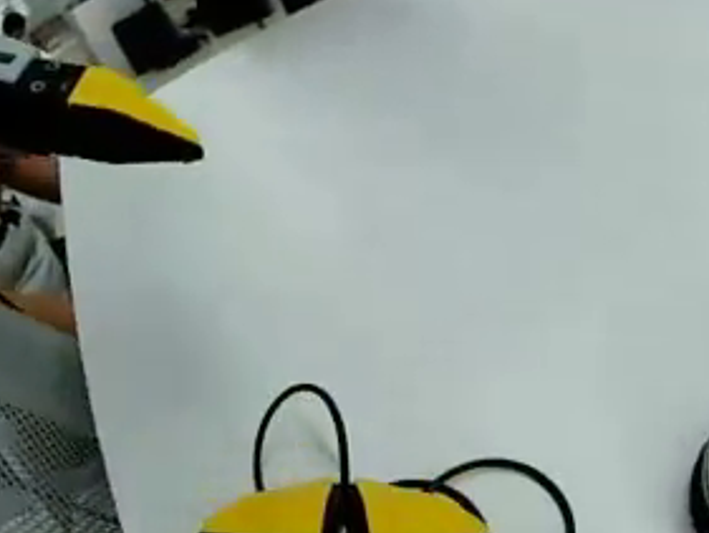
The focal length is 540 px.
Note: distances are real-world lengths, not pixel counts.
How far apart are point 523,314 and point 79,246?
0.849ft

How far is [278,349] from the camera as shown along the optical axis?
0.618ft

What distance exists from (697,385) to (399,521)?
9.5 centimetres

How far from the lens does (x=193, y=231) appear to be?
0.265m

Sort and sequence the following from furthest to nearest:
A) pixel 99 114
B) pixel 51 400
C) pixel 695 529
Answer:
pixel 51 400 > pixel 99 114 > pixel 695 529

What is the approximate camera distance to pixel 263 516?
0.282 feet

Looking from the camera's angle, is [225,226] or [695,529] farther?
[225,226]

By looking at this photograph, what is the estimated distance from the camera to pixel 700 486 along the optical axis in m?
0.099

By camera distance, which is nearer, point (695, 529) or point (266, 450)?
point (695, 529)

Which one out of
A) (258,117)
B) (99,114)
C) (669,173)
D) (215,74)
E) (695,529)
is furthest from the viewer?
(215,74)

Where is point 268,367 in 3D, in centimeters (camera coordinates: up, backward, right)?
(-3.6, -18.4, -3.0)

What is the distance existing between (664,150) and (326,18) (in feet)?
1.178

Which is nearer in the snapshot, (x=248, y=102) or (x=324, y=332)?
(x=324, y=332)

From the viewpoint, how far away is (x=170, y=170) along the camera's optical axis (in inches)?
12.85

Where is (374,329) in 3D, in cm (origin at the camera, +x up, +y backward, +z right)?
(-2.2, -18.2, 0.7)

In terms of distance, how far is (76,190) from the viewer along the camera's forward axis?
14.28 inches

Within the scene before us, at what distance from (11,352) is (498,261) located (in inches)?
8.36

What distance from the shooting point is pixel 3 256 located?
2.000 ft

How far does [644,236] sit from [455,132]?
0.373 feet

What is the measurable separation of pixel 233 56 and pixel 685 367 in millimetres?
459

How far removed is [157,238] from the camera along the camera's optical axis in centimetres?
27.0

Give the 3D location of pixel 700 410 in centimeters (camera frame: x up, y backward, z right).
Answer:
(-4.1, -12.1, 9.4)

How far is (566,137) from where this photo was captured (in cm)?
22.2
